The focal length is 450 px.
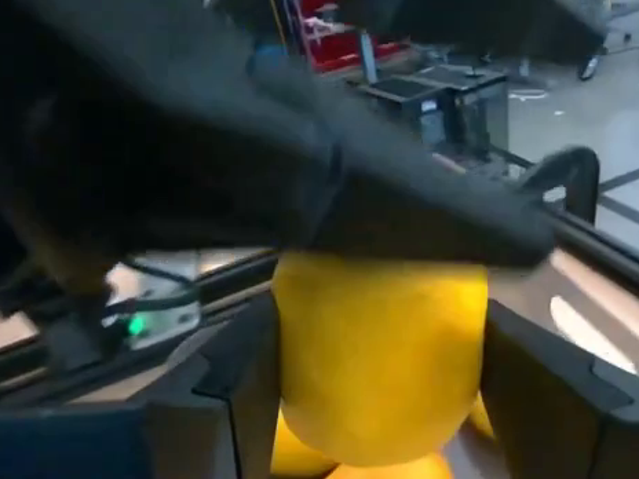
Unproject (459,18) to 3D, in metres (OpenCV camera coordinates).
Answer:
(0.039, -0.061, 0.120)

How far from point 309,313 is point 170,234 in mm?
30

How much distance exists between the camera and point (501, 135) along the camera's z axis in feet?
6.69

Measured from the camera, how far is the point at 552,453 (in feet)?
0.24

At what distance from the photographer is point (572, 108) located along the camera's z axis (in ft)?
8.74

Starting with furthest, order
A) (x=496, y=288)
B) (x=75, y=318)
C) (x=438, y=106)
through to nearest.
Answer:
(x=438, y=106)
(x=75, y=318)
(x=496, y=288)

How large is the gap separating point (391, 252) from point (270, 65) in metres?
0.04

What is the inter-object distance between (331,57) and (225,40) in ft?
10.96

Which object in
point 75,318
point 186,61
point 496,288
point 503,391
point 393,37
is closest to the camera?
point 186,61

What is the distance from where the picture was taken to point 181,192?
7.2cm

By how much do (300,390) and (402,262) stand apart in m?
0.04

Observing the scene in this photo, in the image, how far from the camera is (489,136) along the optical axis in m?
2.01

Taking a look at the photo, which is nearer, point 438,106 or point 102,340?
point 102,340

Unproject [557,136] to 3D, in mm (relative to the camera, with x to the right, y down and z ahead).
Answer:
(1312, -567, 2374)

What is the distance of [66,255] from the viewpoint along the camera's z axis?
76 millimetres

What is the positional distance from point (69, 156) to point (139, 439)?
0.04 meters

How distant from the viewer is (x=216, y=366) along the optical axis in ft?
0.23

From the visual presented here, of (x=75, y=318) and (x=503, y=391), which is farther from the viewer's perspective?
(x=75, y=318)

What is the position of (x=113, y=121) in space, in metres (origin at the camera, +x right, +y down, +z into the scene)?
(-0.028, -0.016, 0.062)

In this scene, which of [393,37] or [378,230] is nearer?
[378,230]

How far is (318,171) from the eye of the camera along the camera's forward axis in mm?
65

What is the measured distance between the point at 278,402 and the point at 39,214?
56 mm

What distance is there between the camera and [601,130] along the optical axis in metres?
2.33
